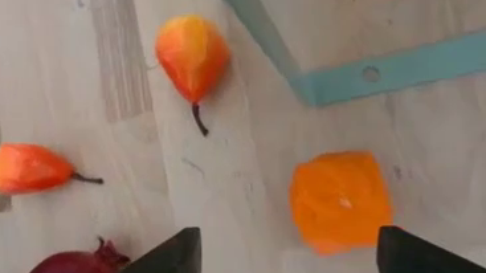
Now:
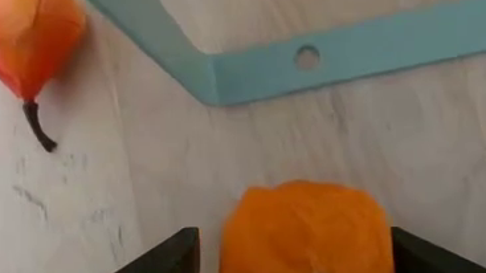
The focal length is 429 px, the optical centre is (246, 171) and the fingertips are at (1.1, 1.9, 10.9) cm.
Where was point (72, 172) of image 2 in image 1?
[219, 149]
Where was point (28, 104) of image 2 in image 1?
[194, 106]
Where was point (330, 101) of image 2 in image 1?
[385, 101]
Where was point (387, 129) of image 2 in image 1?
[422, 119]
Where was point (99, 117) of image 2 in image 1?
[235, 113]
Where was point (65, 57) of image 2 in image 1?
[217, 78]
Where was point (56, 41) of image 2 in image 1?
[214, 69]
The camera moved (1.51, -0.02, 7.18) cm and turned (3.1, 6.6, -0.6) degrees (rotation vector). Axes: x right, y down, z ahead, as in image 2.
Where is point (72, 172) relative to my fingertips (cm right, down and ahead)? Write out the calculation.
Same point in image 1: (219, 149)
Lens distortion: small
With the camera's turn undone = (219, 149) rotated by (-3.1, -6.6, 0.6) degrees = (169, 172)
Parallax in x = 169 − 72 = 97 px
Pixels from centre = 169 − 246 = -77 px
Depth = (focal length × move right − pixels from centre × move ahead) ÷ parallax = (429 × 1.51 − (-77) × 7.18) ÷ 97 = (647.79 − (-552.86)) ÷ 97 = 1200.65 ÷ 97 = 12.4 cm
Right of the camera = (x − centre x) × depth ÷ focal length = (72 − 246) × 12.4 ÷ 429 = -5.0 cm
Down from the camera = (y − centre y) × depth ÷ focal length = (172 − 171) × 12.4 ÷ 429 = 0.0 cm
From the fingertips = (right, down, depth) − fingertips = (-5.0, 0.0, 12.4) − (1.1, 1.9, 10.9) = (-6.1, -1.9, 1.5) cm
Would the fingertips close on that exact spot? no
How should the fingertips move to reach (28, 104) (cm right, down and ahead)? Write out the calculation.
Same point in image 1: (194, 106)
Lens distortion: small
With the camera's turn undone = (194, 106) rotated by (-3.1, -6.6, 0.6) degrees = (144, 128)
Parallax in x = 144 − 28 = 116 px
Pixels from centre = 144 − 246 = -102 px
Depth = (focal length × move right − pixels from centre × move ahead) ÷ parallax = (429 × 1.51 − (-102) × 7.18) ÷ 116 = (647.79 − (-732.36)) ÷ 116 = 1380.15 ÷ 116 = 11.9 cm
Right of the camera = (x − centre x) × depth ÷ focal length = (28 − 246) × 11.9 ÷ 429 = -6.0 cm
Down from the camera = (y − centre y) × depth ÷ focal length = (104 − 171) × 11.9 ÷ 429 = -1.9 cm
From the fingertips = (right, down, depth) − fingertips = (-6.0, -1.9, 11.9) − (1.1, 1.9, 10.9) = (-7.1, -3.8, 1.0) cm
Would the fingertips close on that exact spot? no
